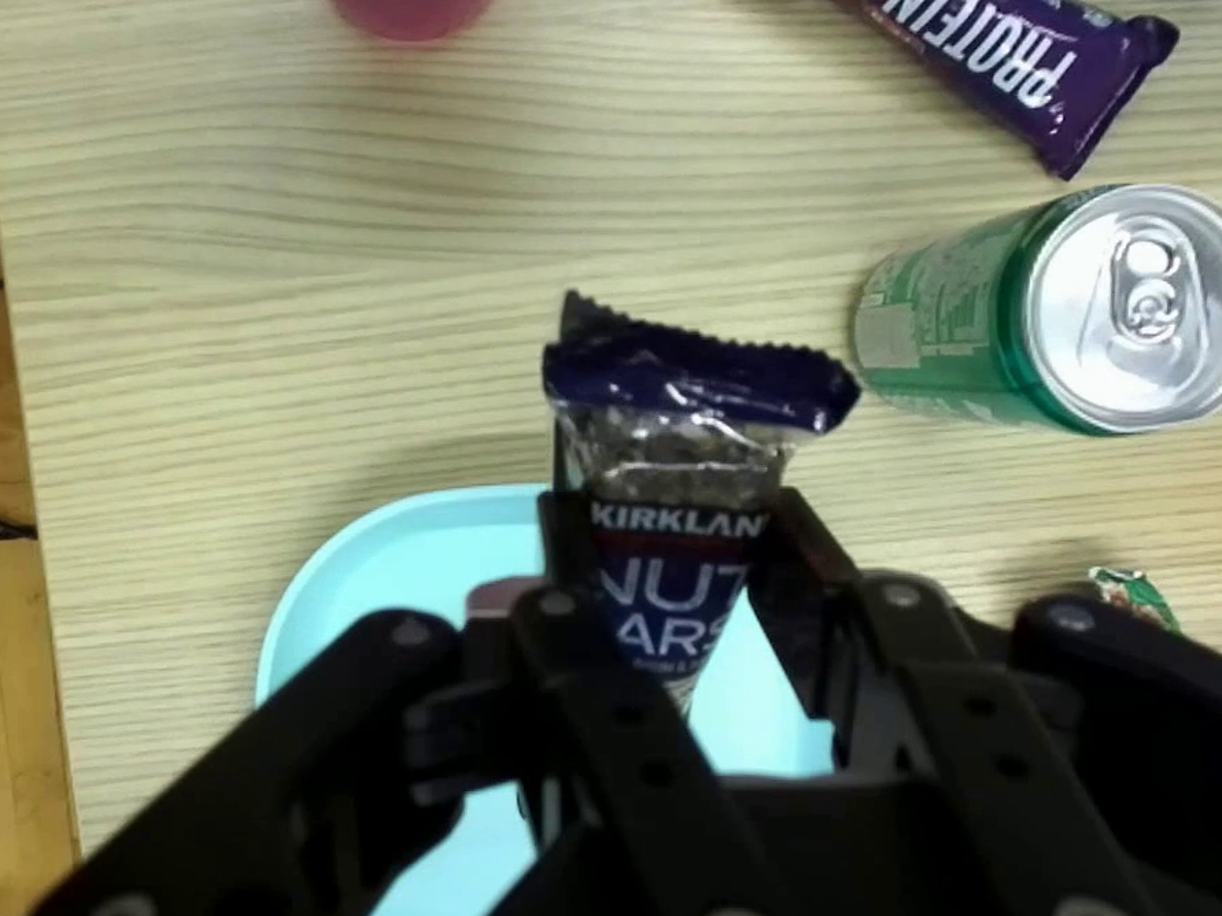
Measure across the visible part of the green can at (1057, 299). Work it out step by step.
True size ≈ 5.2 cm
Edge pixels: (1038, 205), (1085, 434)
Size in the image = sqrt((1085 - 1038)^2 + (434 - 205)^2) = 234 px
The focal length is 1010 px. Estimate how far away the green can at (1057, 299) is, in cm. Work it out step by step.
Depth = focal length * true size / size in the image = 1010 * 5.2 / 234 = 22.4 cm
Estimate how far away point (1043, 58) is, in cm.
29.2
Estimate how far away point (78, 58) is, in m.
0.309
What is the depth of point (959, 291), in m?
0.245
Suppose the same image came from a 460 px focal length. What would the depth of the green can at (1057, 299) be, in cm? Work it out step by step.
Depth = focal length * true size / size in the image = 460 * 5.2 / 234 = 10.2 cm
